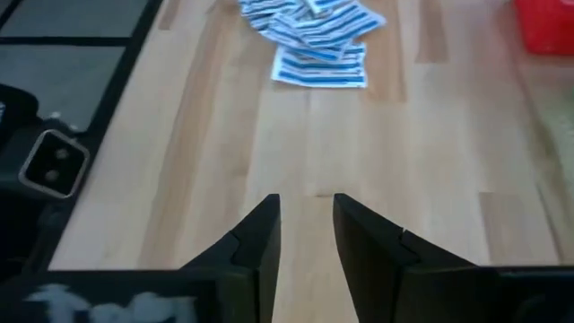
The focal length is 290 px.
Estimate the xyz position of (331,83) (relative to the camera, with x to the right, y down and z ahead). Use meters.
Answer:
(0.042, -0.071, 0.274)

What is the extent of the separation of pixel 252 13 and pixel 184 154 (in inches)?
6.83

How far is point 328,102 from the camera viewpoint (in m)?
0.267

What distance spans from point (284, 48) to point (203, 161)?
0.448 feet

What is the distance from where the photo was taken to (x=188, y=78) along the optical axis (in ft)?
0.964

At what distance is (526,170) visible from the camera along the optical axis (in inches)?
8.83

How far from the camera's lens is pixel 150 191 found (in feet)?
0.792

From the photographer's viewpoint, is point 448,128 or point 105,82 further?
point 105,82

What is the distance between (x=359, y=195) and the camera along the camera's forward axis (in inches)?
8.90

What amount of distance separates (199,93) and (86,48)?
1.823 meters

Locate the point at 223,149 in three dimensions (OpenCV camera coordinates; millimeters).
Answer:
(-54, -9, 254)

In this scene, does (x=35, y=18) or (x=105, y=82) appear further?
(x=35, y=18)

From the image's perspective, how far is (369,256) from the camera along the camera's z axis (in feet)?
0.242

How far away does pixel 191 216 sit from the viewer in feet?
0.751

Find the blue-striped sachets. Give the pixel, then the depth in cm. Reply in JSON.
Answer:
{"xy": [316, 38], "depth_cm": 29.2}

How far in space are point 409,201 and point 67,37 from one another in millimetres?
2171

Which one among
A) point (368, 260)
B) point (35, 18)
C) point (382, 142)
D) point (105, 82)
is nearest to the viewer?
point (368, 260)

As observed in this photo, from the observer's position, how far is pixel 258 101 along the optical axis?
0.273 m
